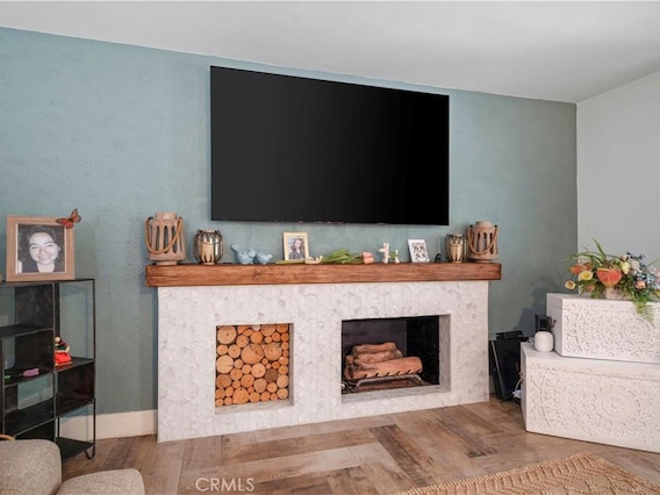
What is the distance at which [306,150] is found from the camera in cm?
282

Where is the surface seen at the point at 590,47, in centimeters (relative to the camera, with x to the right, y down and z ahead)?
(166, -127, 258)

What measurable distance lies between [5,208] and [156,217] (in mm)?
850

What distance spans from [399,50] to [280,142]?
0.97m

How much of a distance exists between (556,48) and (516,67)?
308 millimetres

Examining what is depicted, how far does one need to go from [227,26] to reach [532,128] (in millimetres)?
2590

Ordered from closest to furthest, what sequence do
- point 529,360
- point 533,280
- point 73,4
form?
1. point 73,4
2. point 529,360
3. point 533,280

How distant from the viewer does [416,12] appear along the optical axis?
2172 millimetres

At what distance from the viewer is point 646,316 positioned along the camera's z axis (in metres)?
2.39

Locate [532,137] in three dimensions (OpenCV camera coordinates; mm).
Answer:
(1719, -932, 3443)

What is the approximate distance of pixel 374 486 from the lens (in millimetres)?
1943

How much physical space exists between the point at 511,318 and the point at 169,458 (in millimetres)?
2736

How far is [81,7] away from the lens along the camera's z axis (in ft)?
6.93

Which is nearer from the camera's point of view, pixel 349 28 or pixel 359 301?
pixel 349 28

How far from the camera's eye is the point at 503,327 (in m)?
3.37

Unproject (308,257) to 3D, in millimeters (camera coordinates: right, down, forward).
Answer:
(-149, 68, 2774)

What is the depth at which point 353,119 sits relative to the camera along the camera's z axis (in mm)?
2920

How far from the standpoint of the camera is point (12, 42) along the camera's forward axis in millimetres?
2329

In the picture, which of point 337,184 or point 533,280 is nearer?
point 337,184

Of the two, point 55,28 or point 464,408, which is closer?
point 55,28

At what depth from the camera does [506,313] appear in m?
3.38

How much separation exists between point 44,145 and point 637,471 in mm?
3743

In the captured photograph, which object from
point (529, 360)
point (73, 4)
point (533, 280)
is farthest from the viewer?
point (533, 280)
